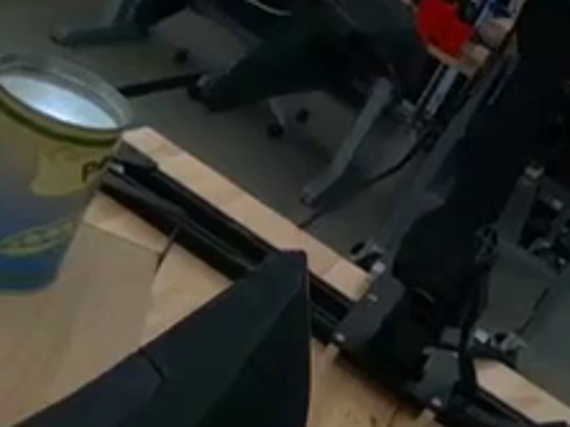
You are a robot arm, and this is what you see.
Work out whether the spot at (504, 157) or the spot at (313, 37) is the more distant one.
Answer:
the spot at (504, 157)
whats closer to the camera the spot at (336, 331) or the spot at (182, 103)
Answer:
the spot at (336, 331)
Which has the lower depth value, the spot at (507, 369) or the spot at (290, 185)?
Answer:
the spot at (507, 369)
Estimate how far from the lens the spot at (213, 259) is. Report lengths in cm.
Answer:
85.3 cm
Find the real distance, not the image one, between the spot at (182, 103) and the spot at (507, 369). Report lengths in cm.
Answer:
284.1 cm
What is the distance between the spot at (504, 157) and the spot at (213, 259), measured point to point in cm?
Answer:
31.9 cm
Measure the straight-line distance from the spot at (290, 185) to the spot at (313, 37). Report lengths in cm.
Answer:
304.0 cm
